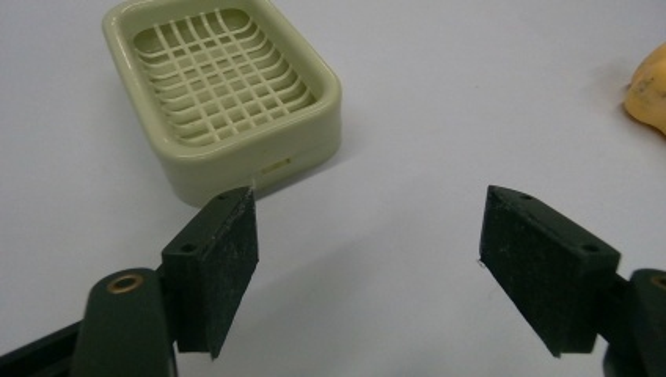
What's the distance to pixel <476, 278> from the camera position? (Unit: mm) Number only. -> 140
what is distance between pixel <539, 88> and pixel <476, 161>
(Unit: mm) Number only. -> 80
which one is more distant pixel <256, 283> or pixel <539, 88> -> pixel <539, 88>
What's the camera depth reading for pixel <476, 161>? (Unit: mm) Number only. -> 174
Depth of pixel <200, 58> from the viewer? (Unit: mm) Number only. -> 184
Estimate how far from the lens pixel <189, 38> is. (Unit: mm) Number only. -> 192
